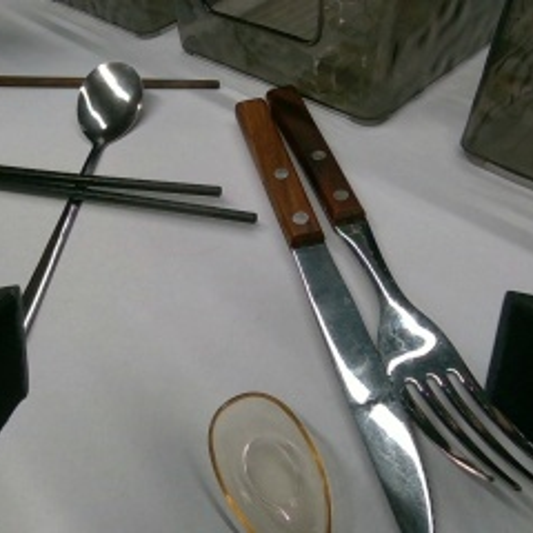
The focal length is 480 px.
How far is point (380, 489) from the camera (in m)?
0.125
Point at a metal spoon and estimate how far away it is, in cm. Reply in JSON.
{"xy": [114, 89], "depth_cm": 25.4}
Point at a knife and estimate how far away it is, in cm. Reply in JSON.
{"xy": [378, 411], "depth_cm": 13.6}
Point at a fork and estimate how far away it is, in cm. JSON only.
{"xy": [434, 380], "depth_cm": 14.0}
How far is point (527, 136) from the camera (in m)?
0.179
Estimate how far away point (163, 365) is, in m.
0.159
